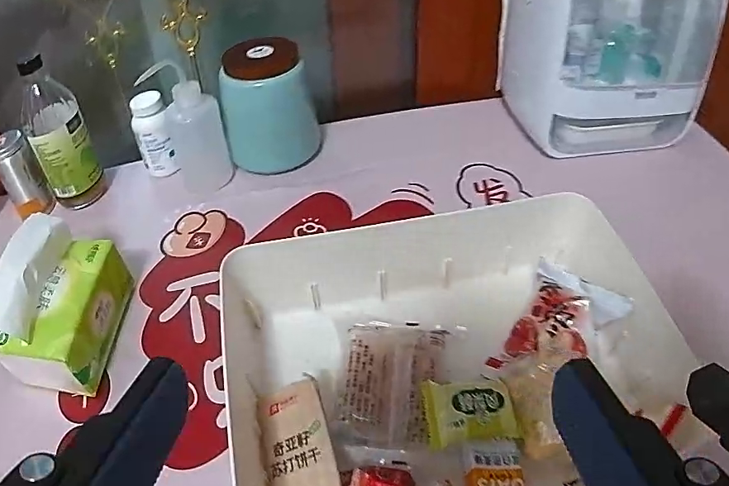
Which way should a virtual pan shift the view, left or right, so that the green tissue pack drifts toward the edge?
Right
Imagine a barrier running down the left edge of the frame. Which would be nearer to it sideways, the teal canister or the green tissue pack?
The green tissue pack
In pixel coordinates where y counts downward from the top row, which of the teal canister or the green tissue pack has the smaller y value?
The teal canister
